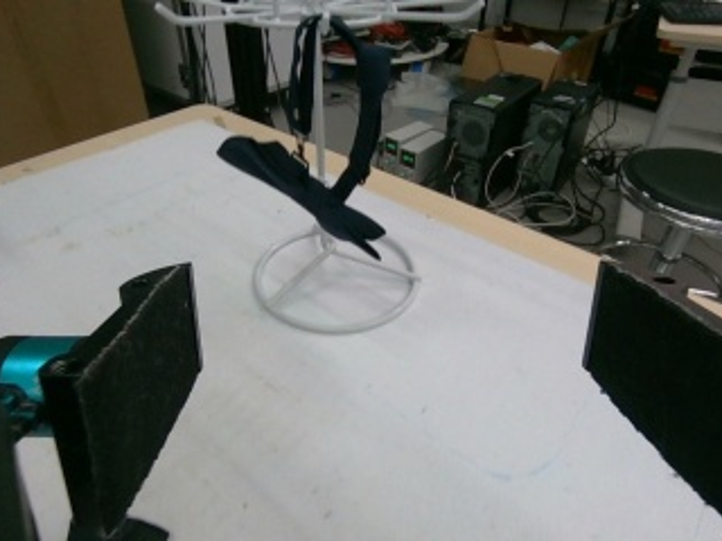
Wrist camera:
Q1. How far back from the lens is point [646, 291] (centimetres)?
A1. about 8.6 cm

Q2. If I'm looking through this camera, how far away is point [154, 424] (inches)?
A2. about 3.1 in

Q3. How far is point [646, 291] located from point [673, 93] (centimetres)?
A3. about 178.7 cm

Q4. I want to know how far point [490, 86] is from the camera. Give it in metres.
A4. about 1.692 m

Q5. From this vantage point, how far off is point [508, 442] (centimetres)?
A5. about 29.3 cm

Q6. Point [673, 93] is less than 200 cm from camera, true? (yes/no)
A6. yes

